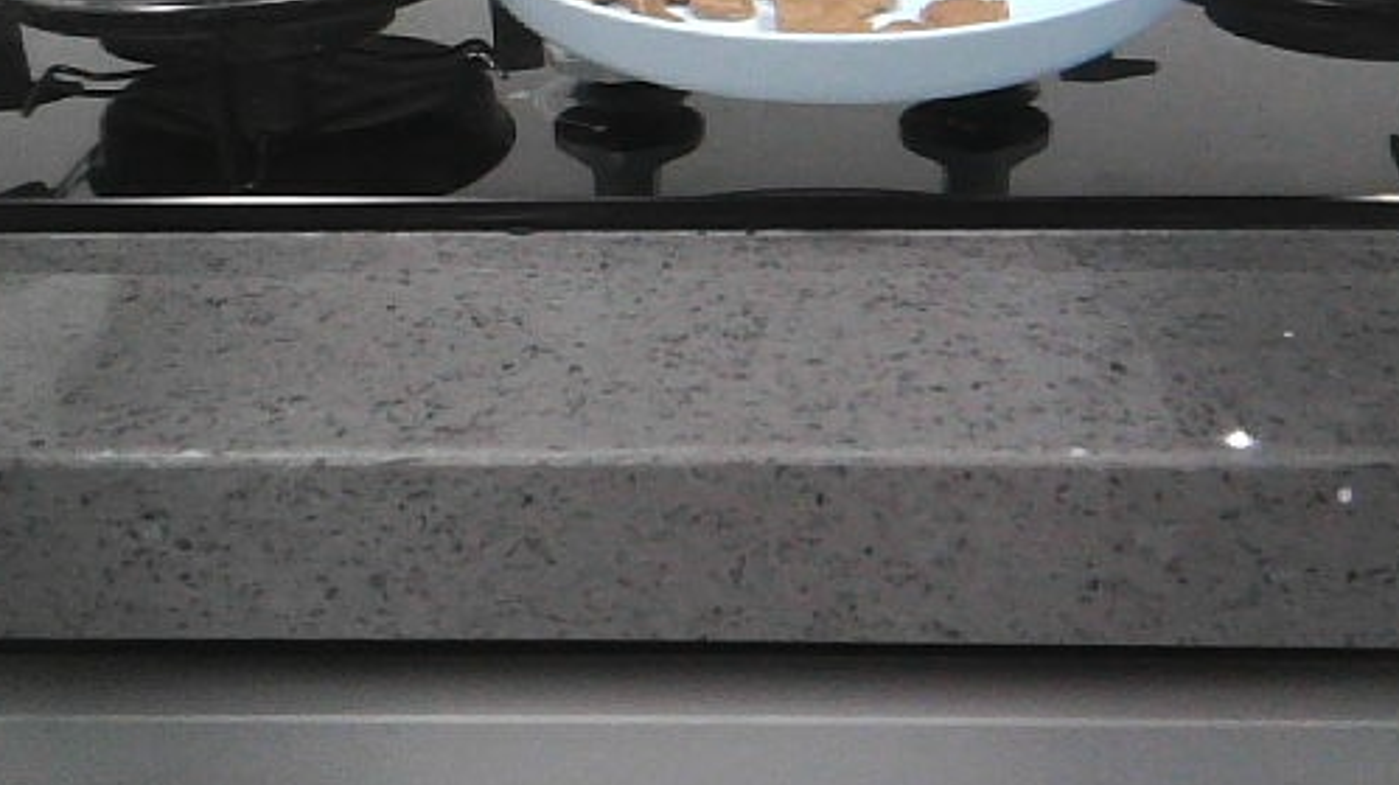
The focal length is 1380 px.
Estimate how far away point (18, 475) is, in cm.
23.6
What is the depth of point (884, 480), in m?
0.234
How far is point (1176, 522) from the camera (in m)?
0.237
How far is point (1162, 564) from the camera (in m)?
0.240
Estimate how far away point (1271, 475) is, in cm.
23.2
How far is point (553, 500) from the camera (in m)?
0.237
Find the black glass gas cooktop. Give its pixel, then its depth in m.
(158, 32), 0.453 m
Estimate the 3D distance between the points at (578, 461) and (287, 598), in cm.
6.1
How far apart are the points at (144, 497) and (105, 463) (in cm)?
0.9
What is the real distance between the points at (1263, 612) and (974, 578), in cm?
5.2
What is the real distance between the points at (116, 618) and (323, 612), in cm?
3.7
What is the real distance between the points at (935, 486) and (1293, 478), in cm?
6.0
